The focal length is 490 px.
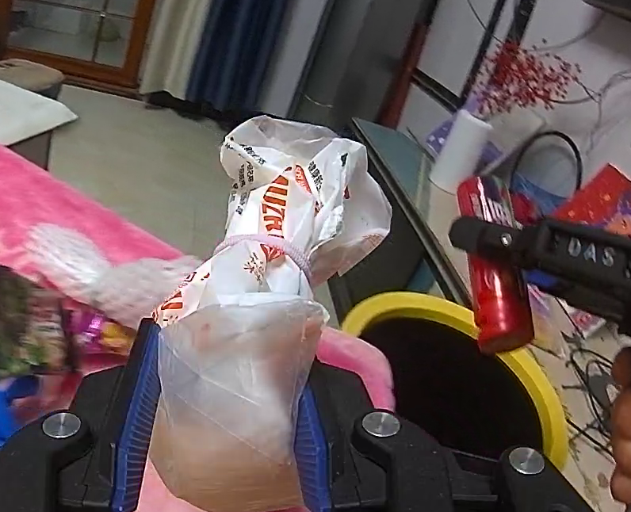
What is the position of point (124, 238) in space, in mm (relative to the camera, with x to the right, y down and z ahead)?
(-146, -12, 355)

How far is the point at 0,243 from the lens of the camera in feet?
0.959

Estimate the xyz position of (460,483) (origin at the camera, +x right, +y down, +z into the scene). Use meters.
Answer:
(0.026, 0.039, 0.075)

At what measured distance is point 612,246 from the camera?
0.165 metres

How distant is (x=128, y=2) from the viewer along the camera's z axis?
201.5cm

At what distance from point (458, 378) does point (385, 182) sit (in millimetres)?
670

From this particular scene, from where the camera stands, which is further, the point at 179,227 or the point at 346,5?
the point at 346,5

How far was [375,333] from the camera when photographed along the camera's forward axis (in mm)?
521

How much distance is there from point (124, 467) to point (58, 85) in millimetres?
1729

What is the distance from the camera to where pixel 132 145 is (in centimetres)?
171.6

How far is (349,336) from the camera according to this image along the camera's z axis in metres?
0.367

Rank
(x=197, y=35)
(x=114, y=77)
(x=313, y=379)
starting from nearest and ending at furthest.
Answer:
(x=313, y=379), (x=197, y=35), (x=114, y=77)

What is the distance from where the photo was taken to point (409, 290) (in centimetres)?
97.2

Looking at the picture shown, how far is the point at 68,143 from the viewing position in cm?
155.4

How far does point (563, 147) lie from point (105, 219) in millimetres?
1118

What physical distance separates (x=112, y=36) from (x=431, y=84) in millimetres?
1543

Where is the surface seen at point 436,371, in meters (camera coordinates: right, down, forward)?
(0.151, 0.140, 0.575)

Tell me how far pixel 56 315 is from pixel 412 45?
1987 millimetres

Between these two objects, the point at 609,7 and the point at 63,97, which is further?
the point at 63,97

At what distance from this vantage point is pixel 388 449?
7.6 cm

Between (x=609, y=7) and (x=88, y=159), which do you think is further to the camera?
(x=88, y=159)

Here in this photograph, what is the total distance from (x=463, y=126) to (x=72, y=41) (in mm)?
2006

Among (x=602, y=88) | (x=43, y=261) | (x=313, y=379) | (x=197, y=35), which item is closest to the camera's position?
(x=313, y=379)
